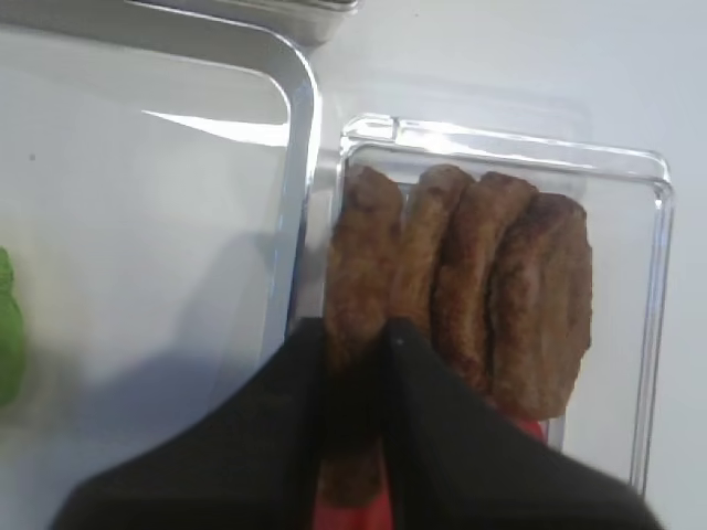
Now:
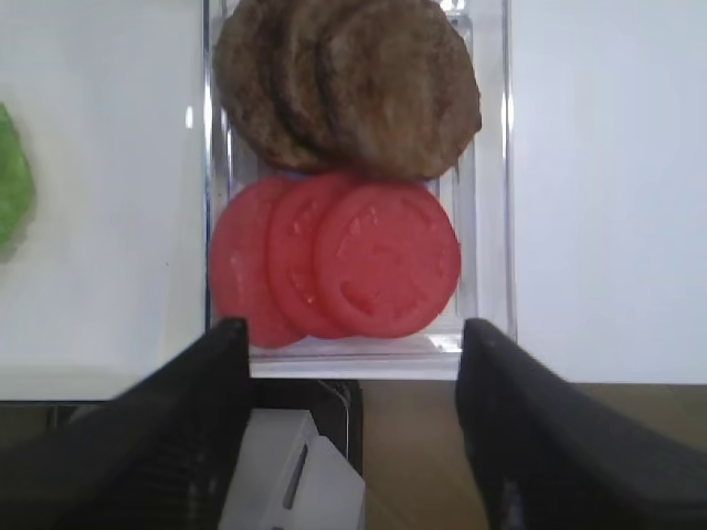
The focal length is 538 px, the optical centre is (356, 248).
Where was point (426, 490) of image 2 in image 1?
out of view
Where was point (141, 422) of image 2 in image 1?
on the gripper
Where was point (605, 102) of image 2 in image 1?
out of view
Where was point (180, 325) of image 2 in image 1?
out of view
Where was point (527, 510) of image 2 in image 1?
on the gripper
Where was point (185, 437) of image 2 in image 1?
on the gripper
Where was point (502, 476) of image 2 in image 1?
on the gripper
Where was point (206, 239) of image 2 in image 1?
hidden
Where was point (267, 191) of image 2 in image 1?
hidden
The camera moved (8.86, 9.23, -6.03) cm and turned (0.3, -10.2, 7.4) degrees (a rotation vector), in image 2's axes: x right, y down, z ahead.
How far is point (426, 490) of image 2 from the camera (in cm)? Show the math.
Match in image 1: out of view, so can't triangulate
Depth by eye: about 111.0 cm
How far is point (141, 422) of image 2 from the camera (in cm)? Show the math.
Match in image 1: it moves with the camera, so can't triangulate
Depth by eye: about 7.4 cm
